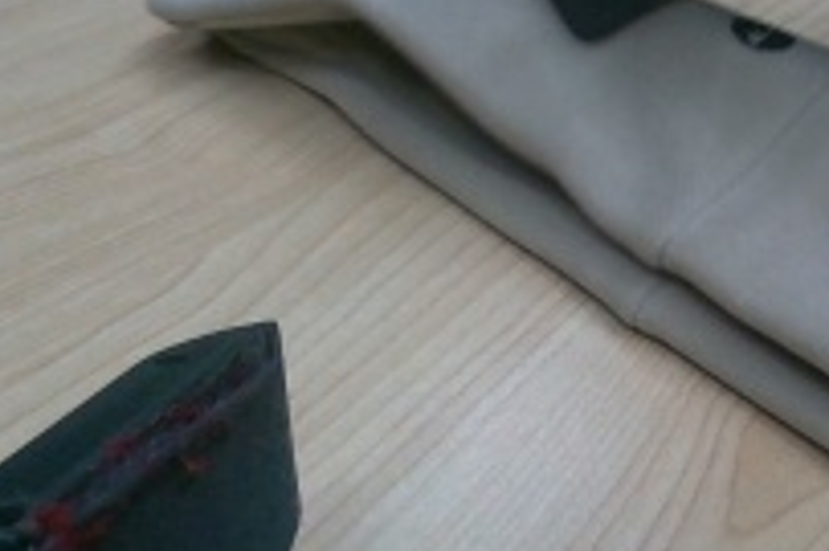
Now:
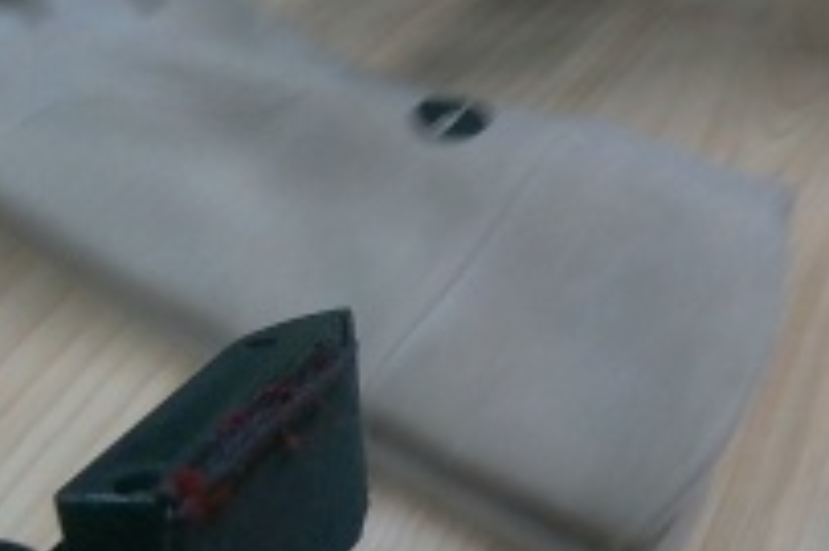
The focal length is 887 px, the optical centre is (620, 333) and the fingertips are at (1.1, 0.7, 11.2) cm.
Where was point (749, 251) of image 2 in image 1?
out of view
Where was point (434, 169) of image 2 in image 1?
[743, 72]
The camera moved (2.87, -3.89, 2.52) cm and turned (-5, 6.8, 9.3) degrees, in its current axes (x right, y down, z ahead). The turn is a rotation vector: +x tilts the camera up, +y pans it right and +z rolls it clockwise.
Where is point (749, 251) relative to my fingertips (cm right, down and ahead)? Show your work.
Match in image 1: out of view, so can't triangulate
Depth ≈ 19.2 cm
Right of the camera = (x − centre x) × depth ÷ focal length = (749 − 620) × 19.2 ÷ 887 = 2.8 cm
Down from the camera = (y − centre y) × depth ÷ focal length = (251 − 333) × 19.2 ÷ 887 = -1.8 cm
Offset = (right, down, depth) − fingertips = (2.8, -1.8, 19.2) − (1.1, 0.7, 11.2) = (1.7, -2.5, 8.0) cm
Between the fingers? no
